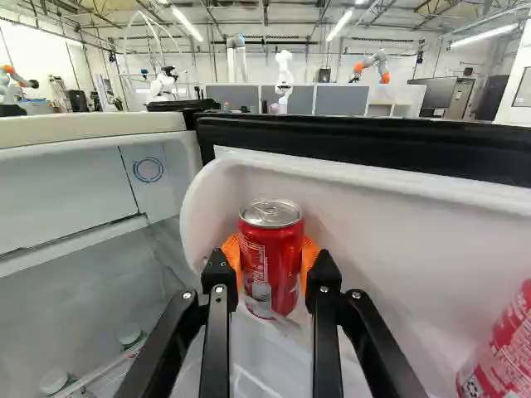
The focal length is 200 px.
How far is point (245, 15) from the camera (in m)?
6.55
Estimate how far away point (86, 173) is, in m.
0.24
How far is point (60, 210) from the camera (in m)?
0.24
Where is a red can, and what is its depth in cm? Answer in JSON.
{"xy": [270, 223], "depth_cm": 16.1}
